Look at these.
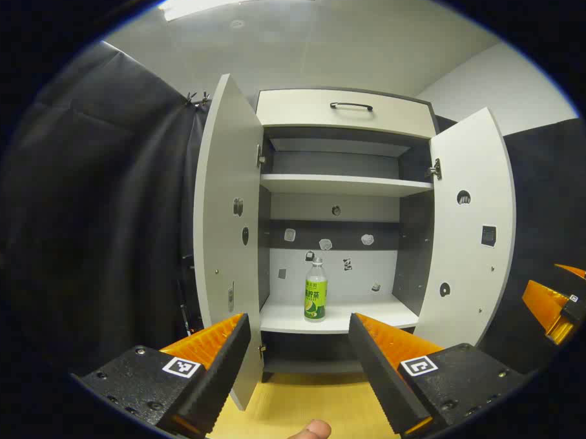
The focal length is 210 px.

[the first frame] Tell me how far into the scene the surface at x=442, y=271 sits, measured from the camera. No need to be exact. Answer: It's roughly 15 in from the lens.
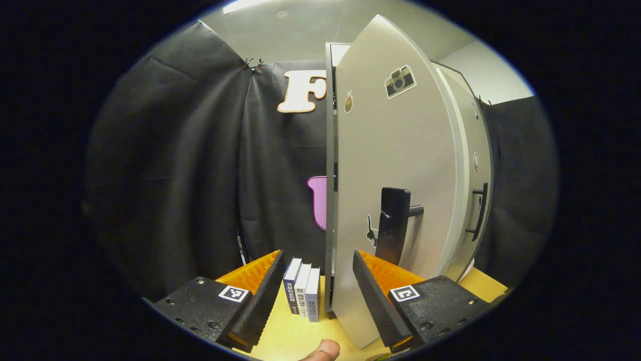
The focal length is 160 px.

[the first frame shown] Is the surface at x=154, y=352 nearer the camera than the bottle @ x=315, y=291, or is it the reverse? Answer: The surface at x=154, y=352, I think.
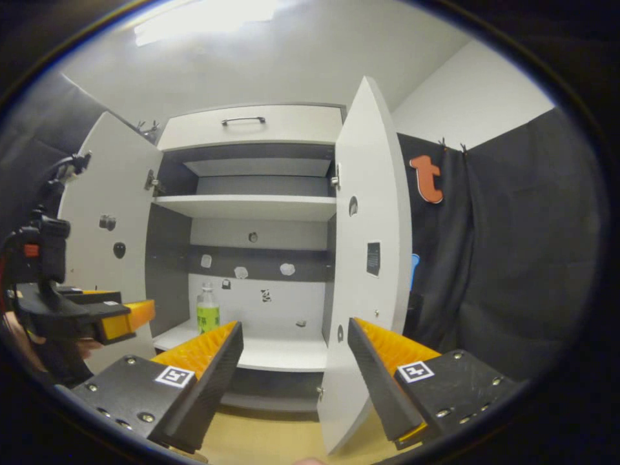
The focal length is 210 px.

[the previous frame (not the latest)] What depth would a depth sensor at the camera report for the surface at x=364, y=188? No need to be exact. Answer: Roughly 9 in.
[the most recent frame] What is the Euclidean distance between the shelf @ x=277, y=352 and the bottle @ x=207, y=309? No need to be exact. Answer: Roughly 10 in.
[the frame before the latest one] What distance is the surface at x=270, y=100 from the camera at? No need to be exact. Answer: Looks like 26 in.
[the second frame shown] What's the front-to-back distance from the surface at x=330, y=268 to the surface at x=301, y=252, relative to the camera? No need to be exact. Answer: The surface at x=301, y=252 is farther by 15 in.
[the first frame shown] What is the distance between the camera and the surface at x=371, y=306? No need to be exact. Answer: Around 24 in.
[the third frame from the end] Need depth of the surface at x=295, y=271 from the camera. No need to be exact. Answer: Around 28 in.
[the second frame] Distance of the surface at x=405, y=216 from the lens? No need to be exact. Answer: Its depth is about 4 in.
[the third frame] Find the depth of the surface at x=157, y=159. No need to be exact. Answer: Somewhere near 16 in.
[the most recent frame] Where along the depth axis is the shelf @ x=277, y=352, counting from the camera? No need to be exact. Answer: About 20 in.
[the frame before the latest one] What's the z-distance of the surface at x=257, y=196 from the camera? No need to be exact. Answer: About 27 in.
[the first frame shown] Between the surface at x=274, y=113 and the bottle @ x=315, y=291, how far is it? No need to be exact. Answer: approx 22 in
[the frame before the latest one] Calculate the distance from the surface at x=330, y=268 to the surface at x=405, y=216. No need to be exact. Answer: My estimate is 12 in.
